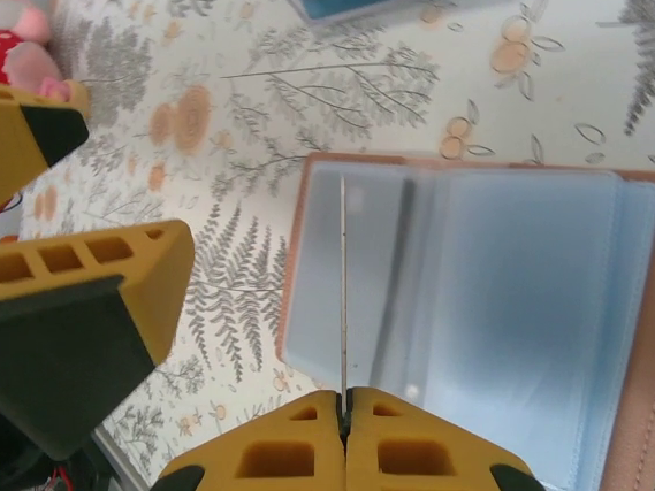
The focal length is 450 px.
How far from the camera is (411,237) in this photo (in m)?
0.17

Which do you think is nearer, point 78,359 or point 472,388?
point 78,359

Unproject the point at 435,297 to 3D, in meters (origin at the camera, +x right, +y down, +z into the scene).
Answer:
(0.039, 0.019, 0.164)

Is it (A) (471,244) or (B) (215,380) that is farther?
(B) (215,380)

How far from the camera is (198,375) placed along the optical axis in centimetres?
28.3

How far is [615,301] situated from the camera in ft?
0.41

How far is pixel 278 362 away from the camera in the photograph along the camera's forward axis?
0.23 metres

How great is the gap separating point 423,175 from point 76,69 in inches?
17.24

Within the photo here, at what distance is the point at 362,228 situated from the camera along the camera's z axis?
18.9 centimetres

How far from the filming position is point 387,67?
0.20m

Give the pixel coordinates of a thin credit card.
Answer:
(343,285)

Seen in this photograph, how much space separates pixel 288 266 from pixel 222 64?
143 millimetres

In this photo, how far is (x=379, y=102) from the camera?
7.83 inches

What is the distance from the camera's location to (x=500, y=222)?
147mm

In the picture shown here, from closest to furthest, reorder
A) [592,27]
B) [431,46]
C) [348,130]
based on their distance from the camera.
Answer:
[592,27] < [431,46] < [348,130]

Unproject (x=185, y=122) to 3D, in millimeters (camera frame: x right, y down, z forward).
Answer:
(-96, -84, 311)

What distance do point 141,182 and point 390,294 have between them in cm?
25.1

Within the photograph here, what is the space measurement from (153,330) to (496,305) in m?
0.11
